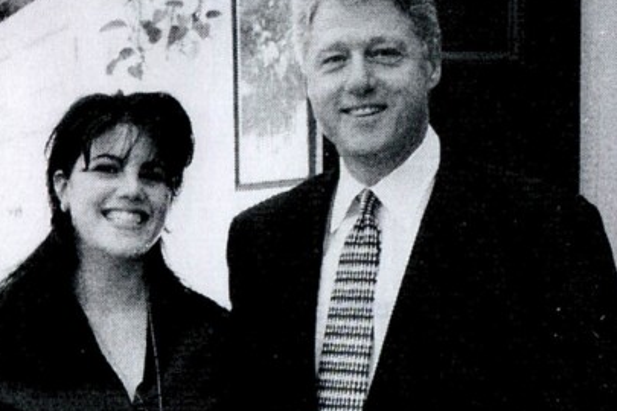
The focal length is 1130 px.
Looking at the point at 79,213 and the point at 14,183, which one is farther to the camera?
the point at 14,183

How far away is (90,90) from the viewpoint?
110 inches

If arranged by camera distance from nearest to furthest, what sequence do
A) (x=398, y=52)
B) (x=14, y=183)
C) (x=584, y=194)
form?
(x=398, y=52) < (x=584, y=194) < (x=14, y=183)

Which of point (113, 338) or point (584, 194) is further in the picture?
point (584, 194)

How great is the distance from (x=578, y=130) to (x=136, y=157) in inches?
42.1

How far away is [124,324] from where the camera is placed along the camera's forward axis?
1601 millimetres

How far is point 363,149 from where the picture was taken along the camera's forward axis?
5.13ft

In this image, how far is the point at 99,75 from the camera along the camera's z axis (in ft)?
9.15

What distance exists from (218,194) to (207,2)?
498mm

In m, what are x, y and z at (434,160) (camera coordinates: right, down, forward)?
(0.18, -0.06, 1.63)

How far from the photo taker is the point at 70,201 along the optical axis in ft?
5.27

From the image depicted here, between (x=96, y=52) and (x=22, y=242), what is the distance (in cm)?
72

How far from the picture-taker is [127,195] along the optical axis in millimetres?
1562

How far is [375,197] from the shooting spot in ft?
5.27

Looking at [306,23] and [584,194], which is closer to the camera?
[306,23]

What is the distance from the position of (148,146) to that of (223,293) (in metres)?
1.37

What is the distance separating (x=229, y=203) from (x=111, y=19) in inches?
21.7

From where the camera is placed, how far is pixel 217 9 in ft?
9.62

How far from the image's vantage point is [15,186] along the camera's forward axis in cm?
325

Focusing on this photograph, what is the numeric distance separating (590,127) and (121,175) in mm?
1230

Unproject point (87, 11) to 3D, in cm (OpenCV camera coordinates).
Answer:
(-55, -48, 278)

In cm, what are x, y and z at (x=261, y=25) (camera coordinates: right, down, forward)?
(-11, -42, 268)

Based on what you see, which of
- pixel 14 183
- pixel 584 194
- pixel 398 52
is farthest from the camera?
pixel 14 183
